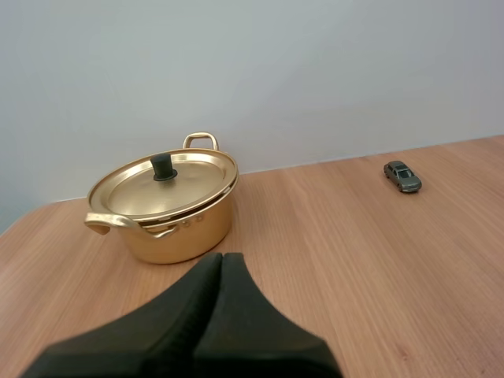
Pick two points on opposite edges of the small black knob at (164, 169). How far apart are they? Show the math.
Physical span: about 3.0 cm
Edges: (161, 153), (166, 180)
Span in the image = sqrt((166 - 161)^2 + (180 - 153)^2) = 27 px
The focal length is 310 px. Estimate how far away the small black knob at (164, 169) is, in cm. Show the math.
Depth = focal length * physical span / span in the image = 310 * 3.0 / 27 = 34.4 cm
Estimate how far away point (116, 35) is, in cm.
38.8
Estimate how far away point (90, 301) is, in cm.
30.6
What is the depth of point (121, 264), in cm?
34.7
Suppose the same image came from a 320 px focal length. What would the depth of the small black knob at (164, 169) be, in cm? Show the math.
Depth = focal length * physical span / span in the image = 320 * 3.0 / 27 = 35.6 cm
